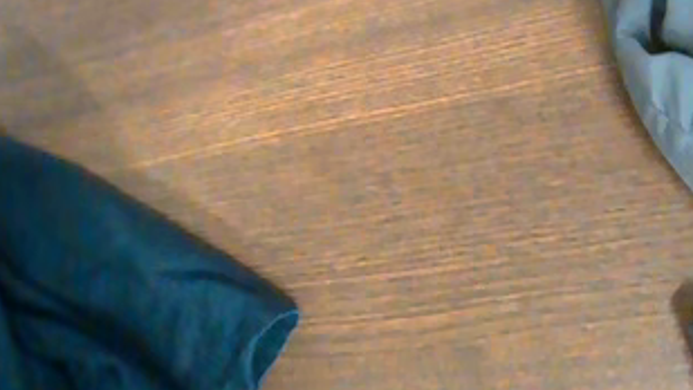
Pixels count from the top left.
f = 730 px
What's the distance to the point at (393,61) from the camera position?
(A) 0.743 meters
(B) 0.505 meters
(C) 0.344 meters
C
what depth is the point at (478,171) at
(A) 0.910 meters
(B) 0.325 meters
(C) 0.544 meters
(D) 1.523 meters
B
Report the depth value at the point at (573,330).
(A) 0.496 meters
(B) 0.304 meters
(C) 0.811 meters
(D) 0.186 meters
B
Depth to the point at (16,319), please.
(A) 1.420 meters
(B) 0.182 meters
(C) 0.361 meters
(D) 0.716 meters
C
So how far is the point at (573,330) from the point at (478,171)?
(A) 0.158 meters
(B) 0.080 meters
B
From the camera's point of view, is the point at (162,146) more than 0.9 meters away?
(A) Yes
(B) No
B
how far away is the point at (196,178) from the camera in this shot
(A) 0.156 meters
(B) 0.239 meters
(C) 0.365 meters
C
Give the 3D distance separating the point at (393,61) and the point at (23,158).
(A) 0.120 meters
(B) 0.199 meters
B
